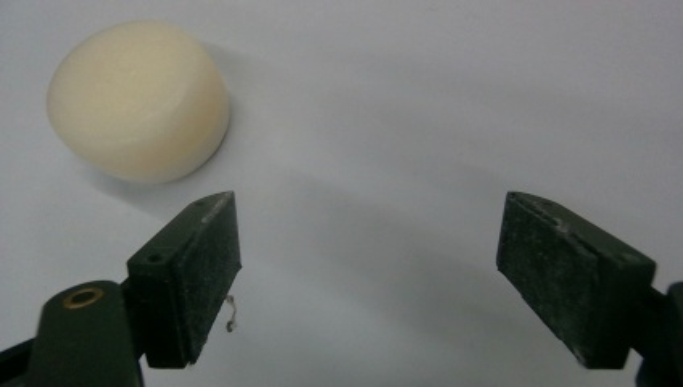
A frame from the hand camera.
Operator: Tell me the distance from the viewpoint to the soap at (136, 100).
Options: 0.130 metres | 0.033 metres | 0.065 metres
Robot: 0.130 metres
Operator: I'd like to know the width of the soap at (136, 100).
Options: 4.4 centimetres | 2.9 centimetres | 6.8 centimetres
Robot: 6.8 centimetres
